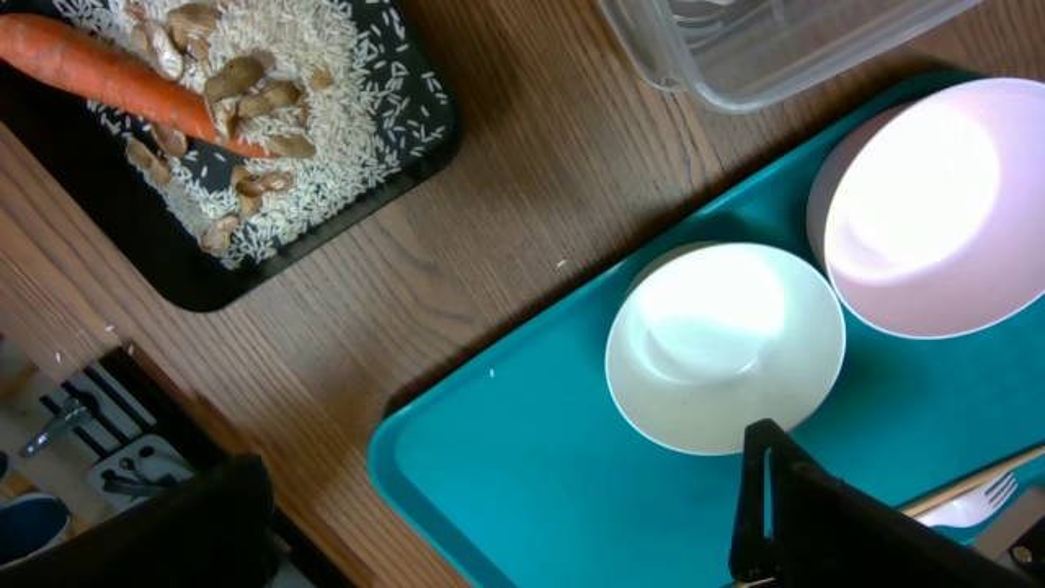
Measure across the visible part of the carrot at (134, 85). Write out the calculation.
Physical size ~ 2.4 cm
Opposite edges: (125, 110), (143, 64)
Size in pixels = sqrt((143 - 125)**2 + (110 - 64)**2) = 49 px
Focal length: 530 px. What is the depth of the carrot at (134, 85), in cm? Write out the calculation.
Depth = focal length * physical size / size in pixels = 530 * 2.4 / 49 = 26.0 cm
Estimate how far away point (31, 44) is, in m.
0.242
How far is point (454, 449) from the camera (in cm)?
35.2
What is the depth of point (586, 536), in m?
0.376
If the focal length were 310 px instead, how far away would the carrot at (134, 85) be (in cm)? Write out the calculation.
Depth = focal length * physical size / size in pixels = 310 * 2.4 / 49 = 15.2 cm
